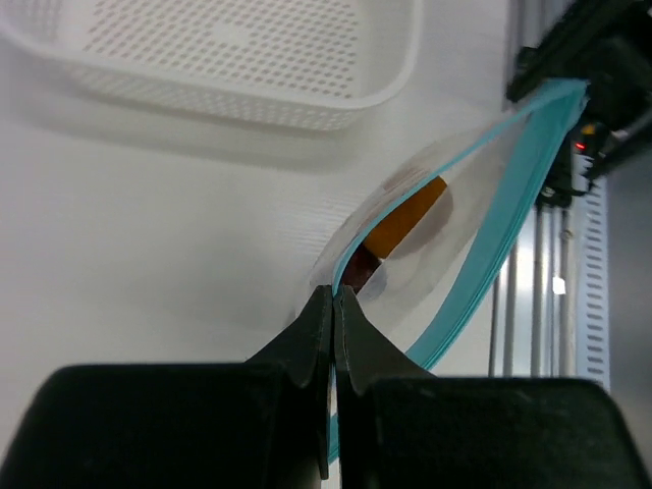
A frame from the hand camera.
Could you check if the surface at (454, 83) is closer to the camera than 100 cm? Yes
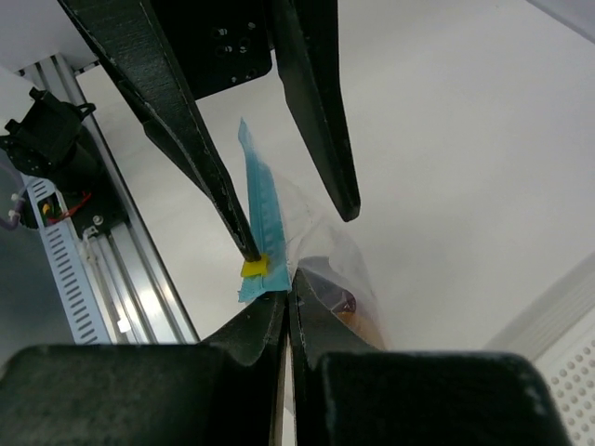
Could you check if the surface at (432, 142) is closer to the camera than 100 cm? Yes
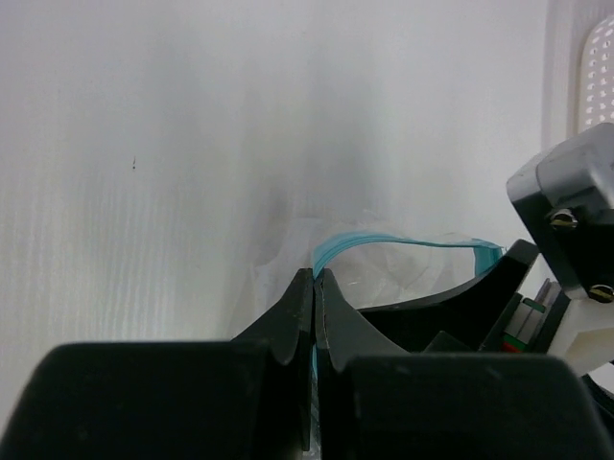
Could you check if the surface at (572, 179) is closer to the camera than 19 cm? Yes
